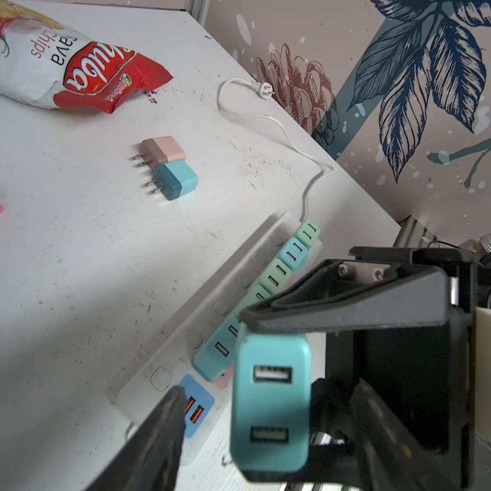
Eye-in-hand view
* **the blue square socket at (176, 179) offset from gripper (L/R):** 11.5 centimetres to the left
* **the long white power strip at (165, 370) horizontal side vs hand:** left
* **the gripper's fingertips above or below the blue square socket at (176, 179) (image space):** below
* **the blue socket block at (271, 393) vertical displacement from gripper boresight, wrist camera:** 0.8 centimetres up
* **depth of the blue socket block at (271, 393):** 8.7 centimetres
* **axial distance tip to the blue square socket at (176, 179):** 29.2 centimetres
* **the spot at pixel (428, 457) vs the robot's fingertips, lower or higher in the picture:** lower
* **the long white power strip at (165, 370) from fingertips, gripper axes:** 8.7 centimetres to the left, 11.5 centimetres down, 10.6 centimetres forward
